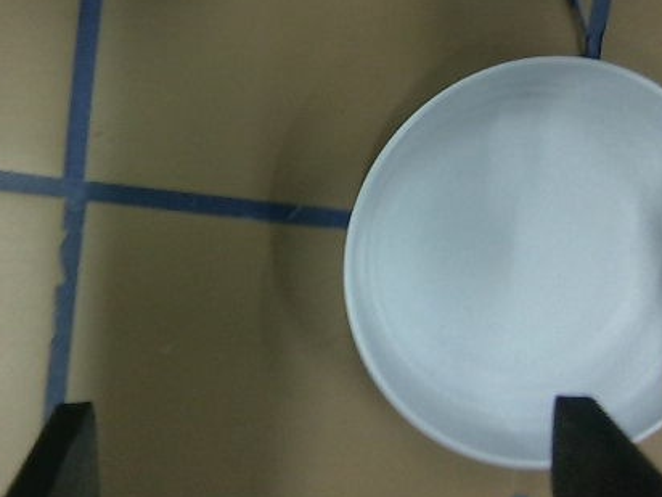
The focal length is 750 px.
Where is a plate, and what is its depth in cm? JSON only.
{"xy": [545, 259], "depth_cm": 37.3}
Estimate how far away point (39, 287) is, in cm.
35.3
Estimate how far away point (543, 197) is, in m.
0.370
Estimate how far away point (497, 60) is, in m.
0.366
